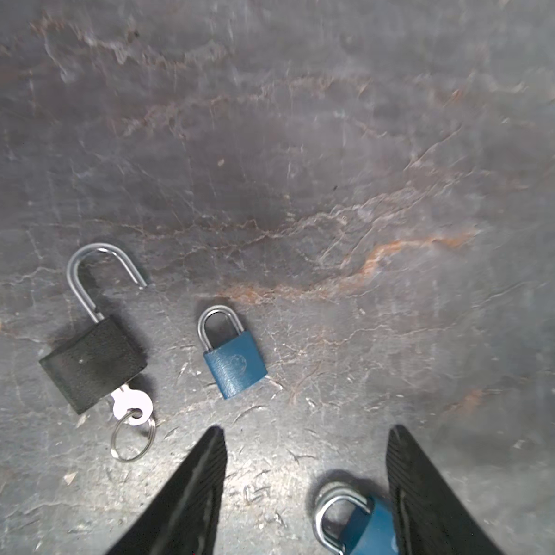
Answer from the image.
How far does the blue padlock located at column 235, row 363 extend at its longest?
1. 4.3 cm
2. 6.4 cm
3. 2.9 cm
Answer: 1. 4.3 cm
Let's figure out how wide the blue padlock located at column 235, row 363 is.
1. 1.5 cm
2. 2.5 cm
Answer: 2. 2.5 cm
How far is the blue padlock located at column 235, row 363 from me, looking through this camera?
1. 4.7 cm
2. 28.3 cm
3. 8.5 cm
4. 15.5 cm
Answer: 4. 15.5 cm
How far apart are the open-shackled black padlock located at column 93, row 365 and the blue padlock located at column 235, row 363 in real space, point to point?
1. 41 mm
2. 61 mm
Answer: 2. 61 mm
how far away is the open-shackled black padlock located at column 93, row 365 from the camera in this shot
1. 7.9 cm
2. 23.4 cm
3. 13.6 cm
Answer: 3. 13.6 cm
